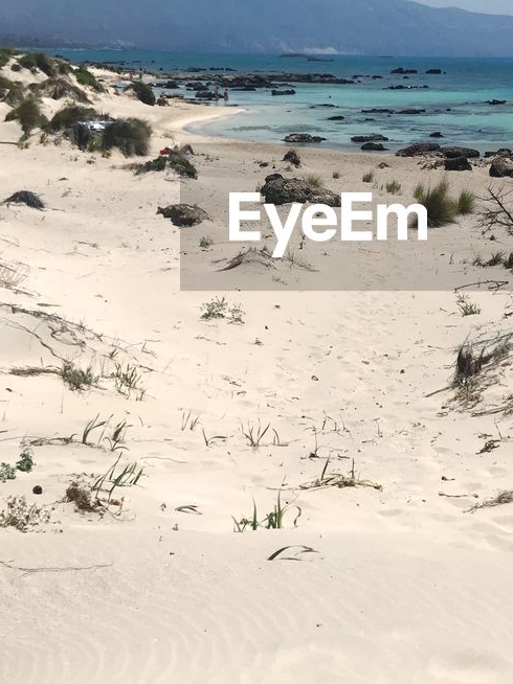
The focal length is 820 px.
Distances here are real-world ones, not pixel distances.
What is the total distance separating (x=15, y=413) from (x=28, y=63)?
28037mm

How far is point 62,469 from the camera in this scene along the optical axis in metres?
5.36

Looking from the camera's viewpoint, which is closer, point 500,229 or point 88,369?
point 88,369

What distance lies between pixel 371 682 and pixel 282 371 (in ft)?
20.0

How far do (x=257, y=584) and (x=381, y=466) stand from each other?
2.58 m

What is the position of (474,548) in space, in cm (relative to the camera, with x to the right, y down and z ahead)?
(113, 105, 436)

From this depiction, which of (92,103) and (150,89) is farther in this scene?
(150,89)

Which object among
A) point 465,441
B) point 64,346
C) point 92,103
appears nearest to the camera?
point 465,441

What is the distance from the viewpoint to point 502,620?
351 centimetres

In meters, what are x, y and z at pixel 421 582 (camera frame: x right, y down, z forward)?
(0.75, 1.07, 3.84)

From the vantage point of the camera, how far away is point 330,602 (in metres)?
3.67

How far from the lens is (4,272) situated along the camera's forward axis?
11.0 metres

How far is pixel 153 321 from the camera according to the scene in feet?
34.5

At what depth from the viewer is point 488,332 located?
9.43 meters

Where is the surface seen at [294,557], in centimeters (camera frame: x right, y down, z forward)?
(19, 101, 408)

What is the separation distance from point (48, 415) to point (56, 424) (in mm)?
239

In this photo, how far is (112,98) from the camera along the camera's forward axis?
33.3m

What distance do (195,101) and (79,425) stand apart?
40737 mm

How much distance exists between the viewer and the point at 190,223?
1544cm

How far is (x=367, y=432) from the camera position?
7214mm

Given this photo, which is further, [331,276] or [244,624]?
[331,276]

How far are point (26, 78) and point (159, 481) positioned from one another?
2808 cm

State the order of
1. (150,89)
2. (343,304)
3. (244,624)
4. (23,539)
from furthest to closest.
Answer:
(150,89)
(343,304)
(23,539)
(244,624)
